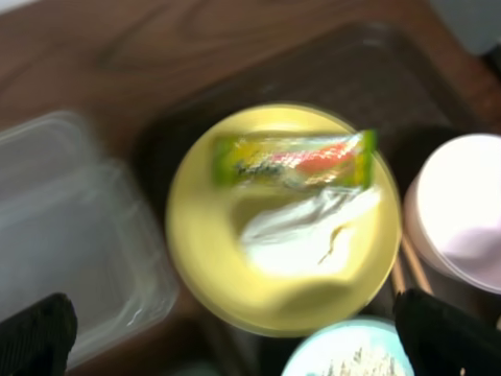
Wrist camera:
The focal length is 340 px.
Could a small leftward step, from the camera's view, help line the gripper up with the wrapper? no
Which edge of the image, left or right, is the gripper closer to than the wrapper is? left
